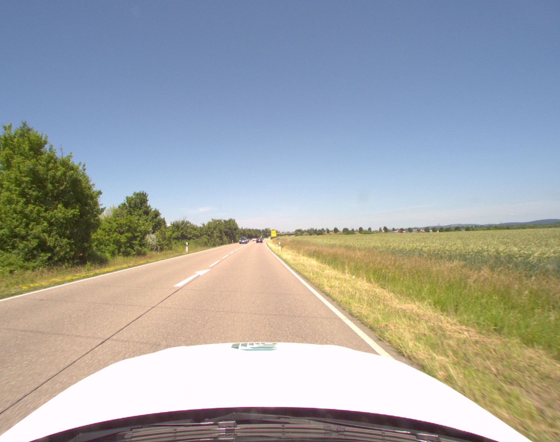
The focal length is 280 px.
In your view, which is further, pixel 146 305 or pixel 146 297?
pixel 146 297

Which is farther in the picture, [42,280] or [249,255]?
[249,255]

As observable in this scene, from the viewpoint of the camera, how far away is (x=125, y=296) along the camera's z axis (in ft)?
22.3

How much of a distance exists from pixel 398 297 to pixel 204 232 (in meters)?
47.8

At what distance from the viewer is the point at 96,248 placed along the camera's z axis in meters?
18.7

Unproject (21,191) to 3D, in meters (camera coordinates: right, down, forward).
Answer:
(-12.65, -1.46, 12.55)

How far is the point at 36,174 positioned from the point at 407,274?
16.8m

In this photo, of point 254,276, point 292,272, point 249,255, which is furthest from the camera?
point 249,255

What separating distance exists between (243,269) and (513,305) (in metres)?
10.1

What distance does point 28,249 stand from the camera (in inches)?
460

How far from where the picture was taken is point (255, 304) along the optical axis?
20.5 ft

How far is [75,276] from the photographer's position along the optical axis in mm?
10393

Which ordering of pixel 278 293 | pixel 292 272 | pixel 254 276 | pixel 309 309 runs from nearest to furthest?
pixel 309 309
pixel 278 293
pixel 254 276
pixel 292 272

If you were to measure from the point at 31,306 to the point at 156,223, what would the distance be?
34633 mm

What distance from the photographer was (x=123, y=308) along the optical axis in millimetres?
5678

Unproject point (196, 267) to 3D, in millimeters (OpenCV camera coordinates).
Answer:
(-4410, 2390, 14201)

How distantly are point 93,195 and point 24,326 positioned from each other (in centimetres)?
1481

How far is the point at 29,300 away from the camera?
250 inches

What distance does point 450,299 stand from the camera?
6.43m

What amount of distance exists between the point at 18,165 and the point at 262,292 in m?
14.1

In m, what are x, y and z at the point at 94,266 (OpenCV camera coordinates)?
(-10.22, 2.48, 14.35)

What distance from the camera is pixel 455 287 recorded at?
25.7 feet

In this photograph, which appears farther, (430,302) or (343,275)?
(343,275)
